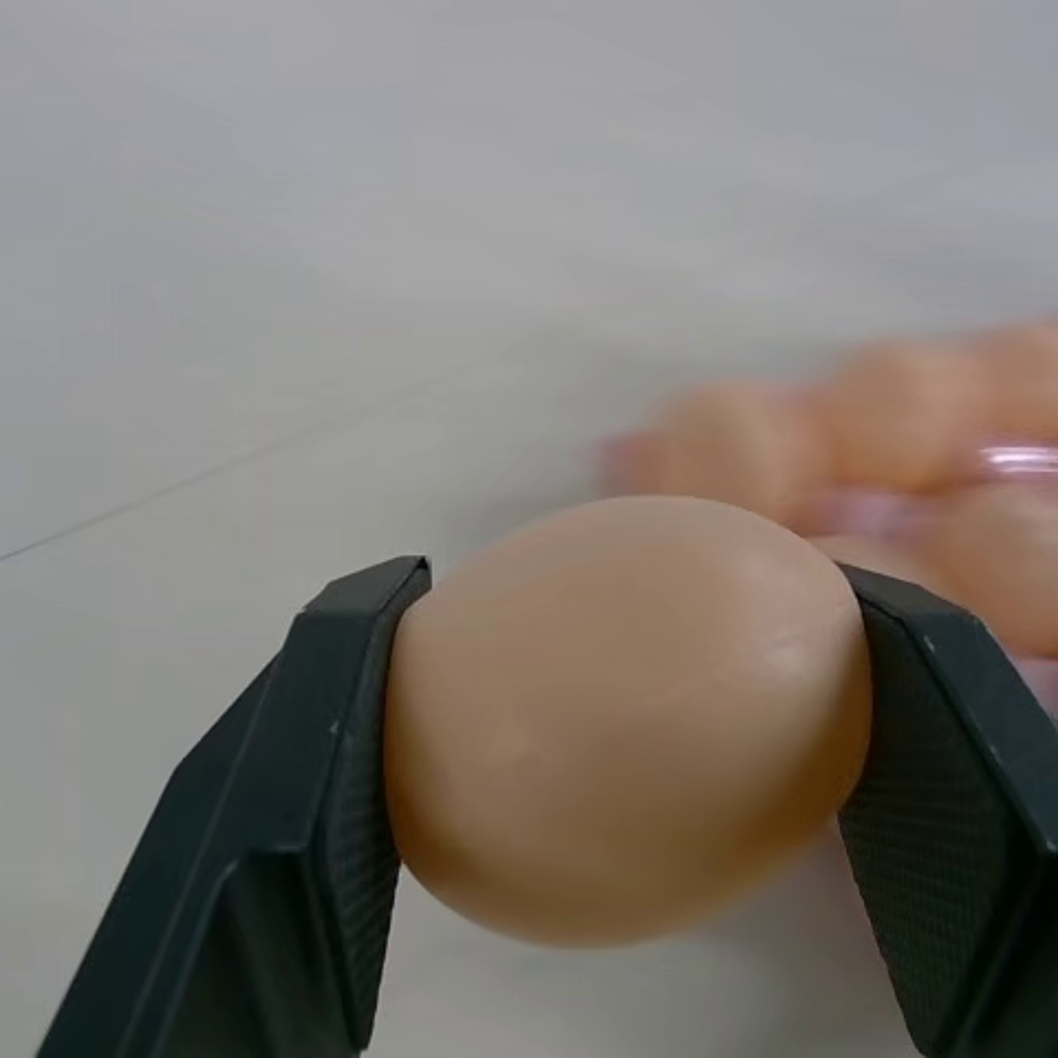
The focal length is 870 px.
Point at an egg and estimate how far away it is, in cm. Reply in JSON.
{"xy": [629, 695], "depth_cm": 7.3}
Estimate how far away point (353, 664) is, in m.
0.072
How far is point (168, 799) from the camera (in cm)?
6.4
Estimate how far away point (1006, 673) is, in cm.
7.1
